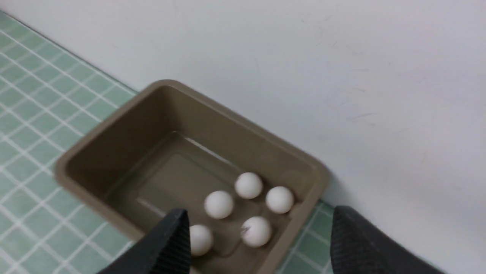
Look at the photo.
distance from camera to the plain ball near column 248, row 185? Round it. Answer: Approximately 49 centimetres.
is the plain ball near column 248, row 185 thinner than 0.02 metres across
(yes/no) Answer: No
